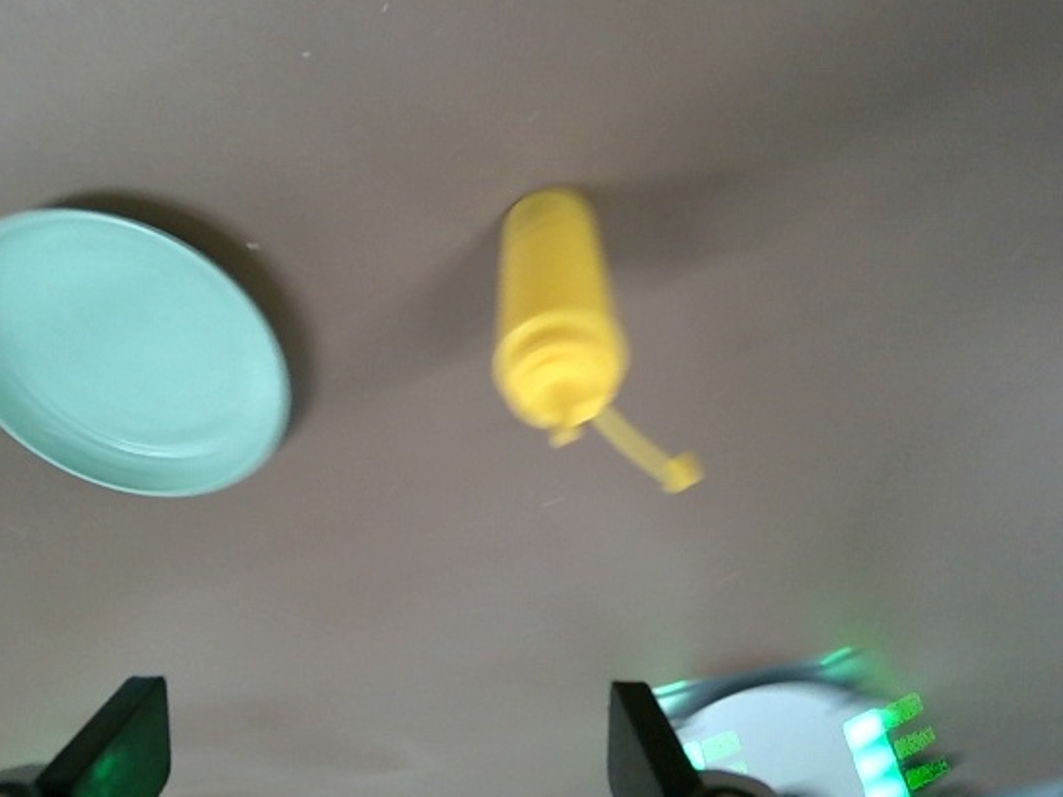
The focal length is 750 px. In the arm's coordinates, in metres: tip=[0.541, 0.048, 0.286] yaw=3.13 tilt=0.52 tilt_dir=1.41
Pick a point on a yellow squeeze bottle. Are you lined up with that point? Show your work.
Yellow squeeze bottle: pixel (561, 353)
Going straight down, the gripper lands at: (465, 216)
Error right in the picture: about 0.043 m
Error up in the picture: about 0.004 m
Picture right, in the arm's axes = (cos(yaw), sin(yaw)) = (cos(3.13), sin(3.13)) = (-1.000, 0.012)
Picture up, in the arm's axes = (-sin(yaw), cos(yaw)) = (-0.012, -1.000)
Move = error right * picture right + error up * picture up = 0.043 * (-1.000, 0.012) + 0.004 * (-0.012, -1.000) = (-0.043, -0.003) m
New position = tip + move = (0.541, 0.048) + (-0.043, -0.003) = (0.498, 0.045) m
Length of the move = sqrt((-0.043)^2 + (-0.003)^2) = 0.043 m
Lined up (within 0.02 m)? 0.043 >= 0.02, so no
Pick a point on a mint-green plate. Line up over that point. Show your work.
Mint-green plate: pixel (99, 338)
Going straight down, the gripper lands at: (465, 216)
Error right in the picture: about -0.220 m
Error up in the picture: about -0.079 m
Picture right, in the arm's axes = (cos(yaw), sin(yaw)) = (cos(3.13), sin(3.13)) = (-1.000, 0.012)
Picture up, in the arm's axes = (-sin(yaw), cos(yaw)) = (-0.012, -1.000)
Move = error right * picture right + error up * picture up = -0.220 * (-1.000, 0.012) + (-0.079) * (-0.012, -1.000) = (0.221, 0.076) m
New position = tip + move = (0.541, 0.048) + (0.221, 0.076) = (0.762, 0.124) m
Length of the move = sqrt(0.221^2 + 0.076^2) = 0.234 m
Already lined up (within 0.02 m)? 0.234 >= 0.02, so no
